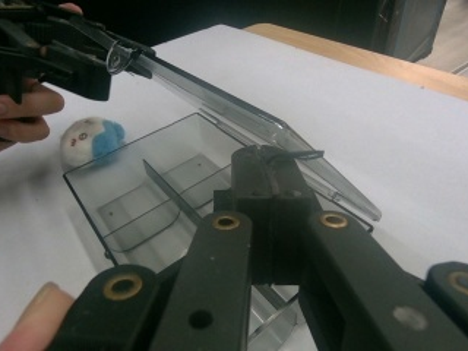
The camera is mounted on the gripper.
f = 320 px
How far away from the viewer does the small plush toy located at (91, 141) sit (cm)? A rough figure will do. Spell it out. -> thirty centimetres
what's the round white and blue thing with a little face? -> a small plush toy
How wide is the small plush toy located at (91, 141) where the fingers would close on it (cm)? A rough figure will do. Spell it out. -> six centimetres
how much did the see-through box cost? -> i can't tell its price from a photo.
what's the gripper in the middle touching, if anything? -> looks like the clear plastic lid
